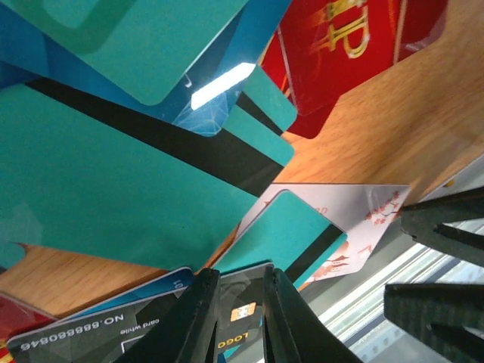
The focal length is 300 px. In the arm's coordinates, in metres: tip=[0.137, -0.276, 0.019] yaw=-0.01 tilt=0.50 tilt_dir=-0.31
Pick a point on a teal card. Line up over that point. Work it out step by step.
Teal card: at (291, 236)
Going straight down, the gripper lands at: (227, 260)
Error right in the image ≈ 0.026 m
Error up in the image ≈ 0.001 m
Image right, in the arm's axes = (cos(yaw), sin(yaw)) = (cos(-0.01), sin(-0.01)) = (1.000, -0.010)
Image up, in the arm's axes = (-sin(yaw), cos(yaw)) = (0.010, 1.000)
Move = error right × image right + error up × image up = 0.026 × (1.000, -0.010) + 0.001 × (0.010, 1.000) = (0.026, 0.001) m
Target = tip + move = (0.137, -0.276) + (0.026, 0.001) = (0.163, -0.275) m
Length of the move = √(0.026² + 0.001²) = 0.026 m
Lined up before the move (within 0.02 m)? 0.026 ≥ 0.02, so no
